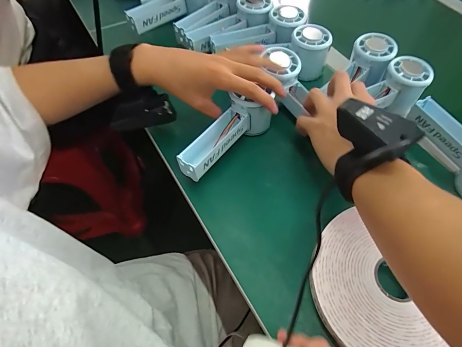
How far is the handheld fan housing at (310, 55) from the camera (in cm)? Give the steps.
Edges: (310, 23), (310, 81)
Physical size ≈ 8.6 cm
Size in the image = 81 − 23 = 58 px
Focal length ≈ 280 px
Depth = focal length × physical size / size in the image = 280 × 8.6 / 58 = 41.5 cm
